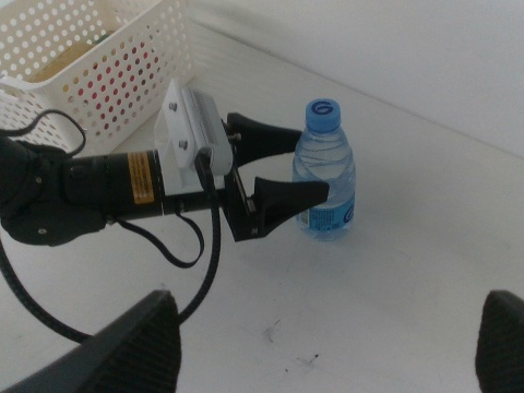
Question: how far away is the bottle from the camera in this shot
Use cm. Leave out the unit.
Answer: 45.4

